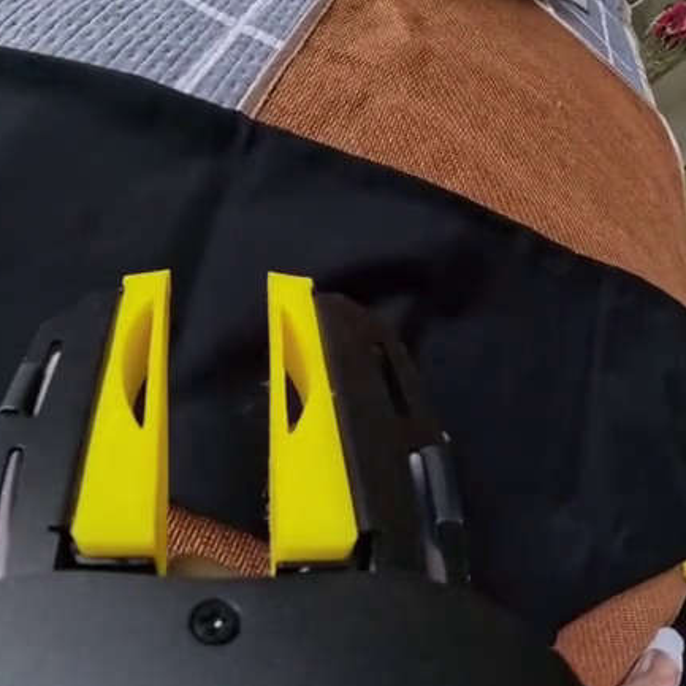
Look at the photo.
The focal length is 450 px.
Which has the lower depth value, the spot at pixel (7, 137) or the spot at pixel (303, 57)?
The spot at pixel (7, 137)

Do you think the spot at pixel (301, 13) or the spot at pixel (529, 81) is closer to the camera?
The spot at pixel (301, 13)

farther from camera: the spot at pixel (586, 325) or the spot at pixel (547, 34)?
The spot at pixel (547, 34)

Estimate the camera's range to the spot at pixel (560, 365).
Approx. 68.6 centimeters

How far apart, point to point, are the spot at pixel (303, 57) and the spot at pixel (301, 13)?
Approx. 12.3 centimeters

Tell me the distance between the spot at pixel (586, 325) and the spot at pixel (560, 365).
Approx. 12.0 centimeters

